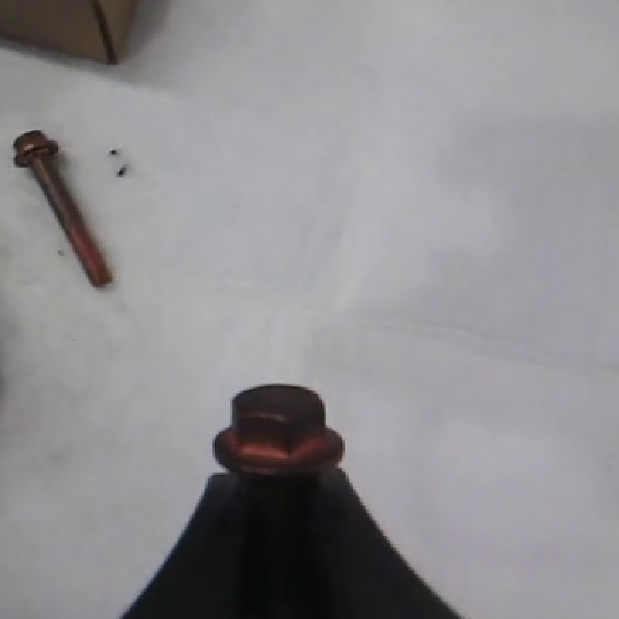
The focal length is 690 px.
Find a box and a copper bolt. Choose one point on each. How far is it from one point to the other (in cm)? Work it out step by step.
Box: at (88, 28), depth ≈ 28.2 cm
Copper bolt: at (34, 149), depth ≈ 29.1 cm
Difference in the image plane ≈ 5.3 cm
Depth difference = 29.1 - 28.2 = 0.9 cm
Distance = √(difference in the image plane² + depth difference²) = √(5.3² + 0.9²) = 5.4 cm
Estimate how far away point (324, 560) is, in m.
0.089
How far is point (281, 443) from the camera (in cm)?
9.3
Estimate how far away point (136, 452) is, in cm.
29.1
